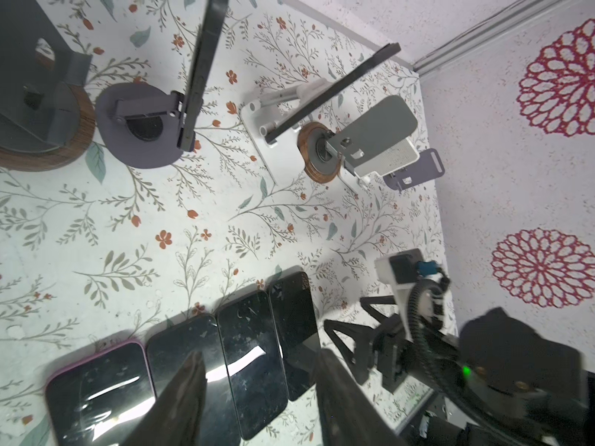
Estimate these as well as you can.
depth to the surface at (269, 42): 36.5 cm.
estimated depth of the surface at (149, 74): 24.4 cm.
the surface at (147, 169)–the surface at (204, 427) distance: 25.4 cm.
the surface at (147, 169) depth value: 23.5 cm.
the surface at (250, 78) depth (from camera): 33.5 cm.
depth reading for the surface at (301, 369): 34.2 cm.
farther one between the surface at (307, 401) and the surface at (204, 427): The surface at (307, 401).
